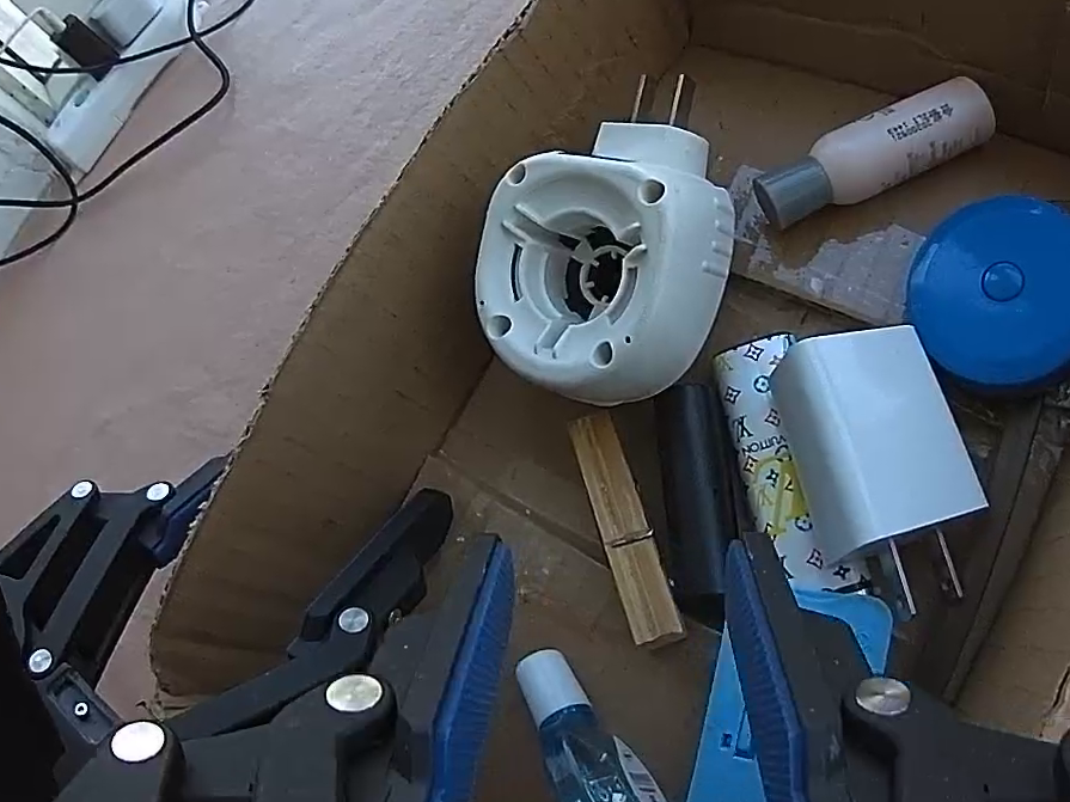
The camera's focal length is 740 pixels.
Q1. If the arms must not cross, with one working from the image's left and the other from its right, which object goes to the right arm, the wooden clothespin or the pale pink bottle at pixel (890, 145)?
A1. the pale pink bottle

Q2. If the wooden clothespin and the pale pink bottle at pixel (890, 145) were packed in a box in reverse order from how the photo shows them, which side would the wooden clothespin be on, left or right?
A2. right

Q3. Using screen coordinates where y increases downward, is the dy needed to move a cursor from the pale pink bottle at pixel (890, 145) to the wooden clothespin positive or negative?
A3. positive

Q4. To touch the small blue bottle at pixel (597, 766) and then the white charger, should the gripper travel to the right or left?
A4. right

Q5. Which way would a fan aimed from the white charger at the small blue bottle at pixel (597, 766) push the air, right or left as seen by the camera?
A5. left

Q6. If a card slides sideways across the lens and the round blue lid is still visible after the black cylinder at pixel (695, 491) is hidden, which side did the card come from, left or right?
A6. left

